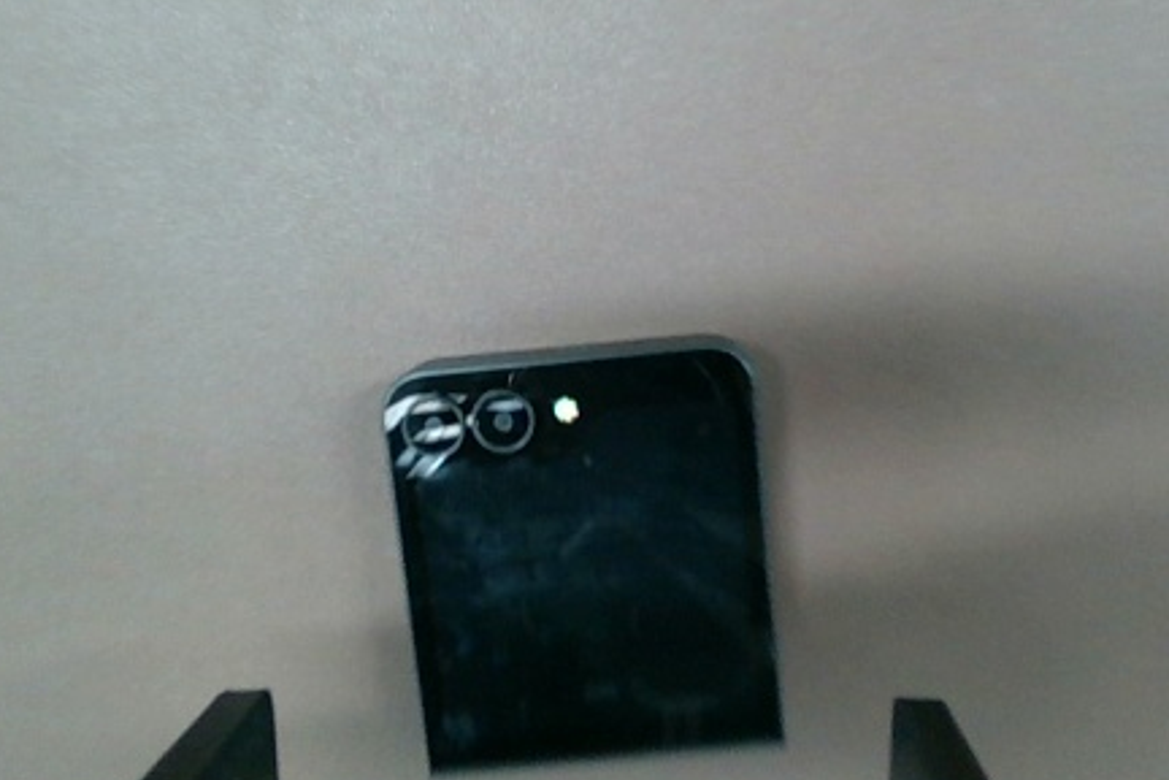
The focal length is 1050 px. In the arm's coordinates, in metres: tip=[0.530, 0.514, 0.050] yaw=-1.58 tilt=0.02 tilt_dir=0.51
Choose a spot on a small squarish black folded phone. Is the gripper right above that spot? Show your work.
Small squarish black folded phone: pixel (591, 556)
Going straight down, the gripper lands at: (607, 619)
Error right in the picture ≈ -0.002 m
Error up in the picture ≈ 0.013 m
Picture right, in the arm's axes = (cos(yaw), sin(yaw)) = (cos(-1.58), sin(-1.58)) = (-0.009, -1.000)
Picture up, in the arm's axes = (-sin(yaw), cos(yaw)) = (1.000, -0.009)
Move = error right × picture right + error up × picture up = -0.002 × (-0.009, -1.000) + 0.013 × (1.000, -0.009) = (0.013, 0.002) m
Target = tip + move = (0.530, 0.514) + (0.013, 0.002) = (0.543, 0.516) m
Distance to move = √(0.013² + 0.002²) = 0.013 m
Lined up (within 0.02 m)? 0.013 < 0.02, so yes
